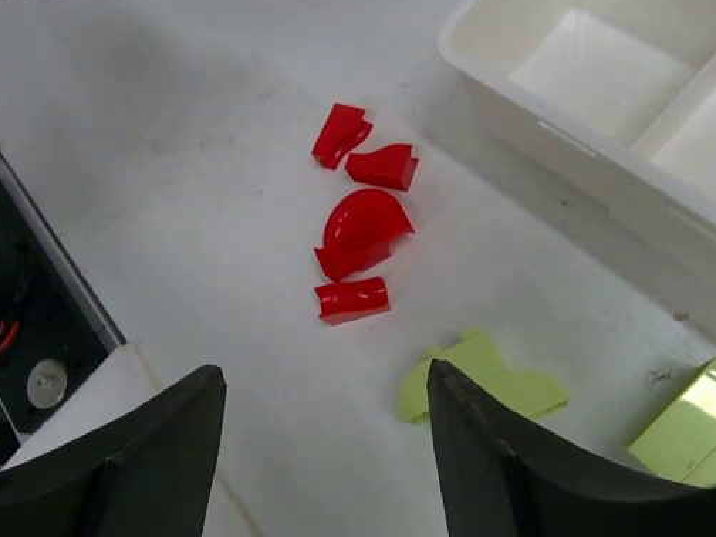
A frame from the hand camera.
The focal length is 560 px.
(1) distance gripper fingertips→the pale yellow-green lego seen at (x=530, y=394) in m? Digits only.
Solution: 0.113
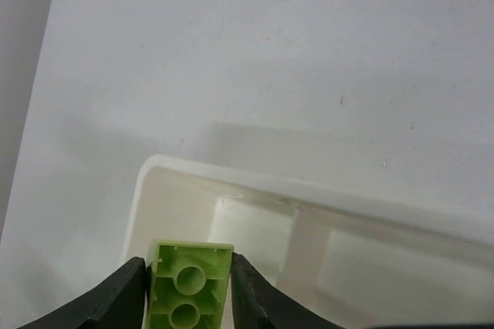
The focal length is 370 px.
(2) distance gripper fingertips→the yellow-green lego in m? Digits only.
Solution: 0.004
